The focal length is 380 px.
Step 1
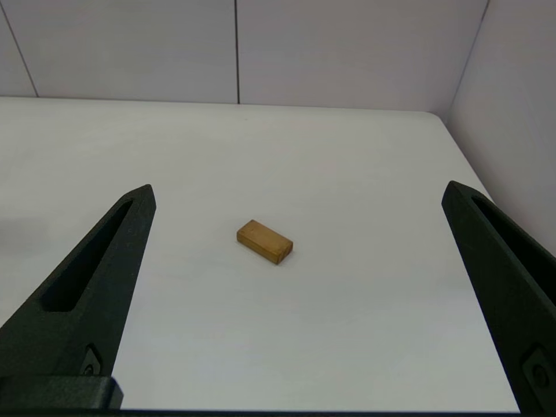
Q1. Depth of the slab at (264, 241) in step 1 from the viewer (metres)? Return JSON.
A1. {"answer_m": 0.422}

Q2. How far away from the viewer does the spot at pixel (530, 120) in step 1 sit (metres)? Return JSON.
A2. {"answer_m": 0.487}

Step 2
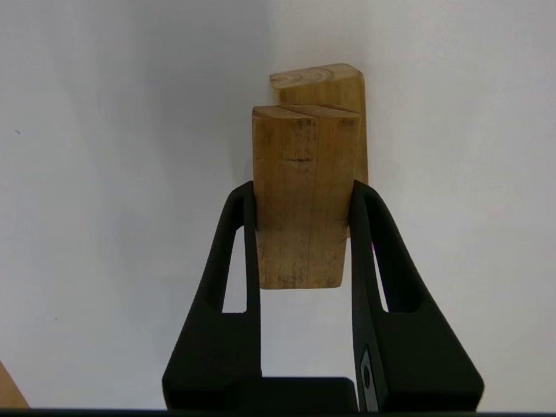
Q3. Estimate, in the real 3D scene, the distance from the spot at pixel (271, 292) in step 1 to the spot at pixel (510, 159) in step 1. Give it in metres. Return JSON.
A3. {"answer_m": 0.387}

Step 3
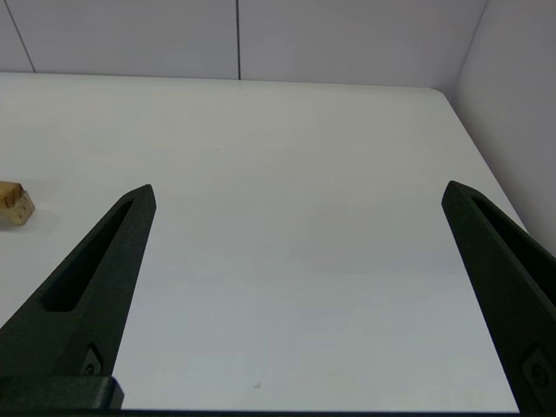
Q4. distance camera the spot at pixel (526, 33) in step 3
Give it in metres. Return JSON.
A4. {"answer_m": 0.506}

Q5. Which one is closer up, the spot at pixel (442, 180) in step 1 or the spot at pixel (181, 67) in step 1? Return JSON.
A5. {"answer": "spot at pixel (442, 180) in step 1"}

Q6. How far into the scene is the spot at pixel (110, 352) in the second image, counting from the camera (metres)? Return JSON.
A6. {"answer_m": 0.247}

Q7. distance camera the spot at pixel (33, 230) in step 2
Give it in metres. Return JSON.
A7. {"answer_m": 0.205}

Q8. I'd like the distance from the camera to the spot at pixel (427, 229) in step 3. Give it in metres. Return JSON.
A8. {"answer_m": 0.443}

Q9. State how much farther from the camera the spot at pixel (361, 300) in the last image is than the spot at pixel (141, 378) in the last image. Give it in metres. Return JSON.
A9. {"answer_m": 0.066}

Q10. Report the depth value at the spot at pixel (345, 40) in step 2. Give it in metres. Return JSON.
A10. {"answer_m": 0.183}

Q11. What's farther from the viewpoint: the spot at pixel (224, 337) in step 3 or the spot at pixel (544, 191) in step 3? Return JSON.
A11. {"answer": "spot at pixel (544, 191) in step 3"}

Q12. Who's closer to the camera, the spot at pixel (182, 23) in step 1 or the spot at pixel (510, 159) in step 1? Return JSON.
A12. {"answer": "spot at pixel (510, 159) in step 1"}

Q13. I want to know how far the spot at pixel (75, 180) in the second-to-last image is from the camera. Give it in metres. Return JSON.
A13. {"answer_m": 0.197}

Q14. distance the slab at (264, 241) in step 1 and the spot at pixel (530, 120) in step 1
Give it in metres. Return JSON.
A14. {"answer_m": 0.376}

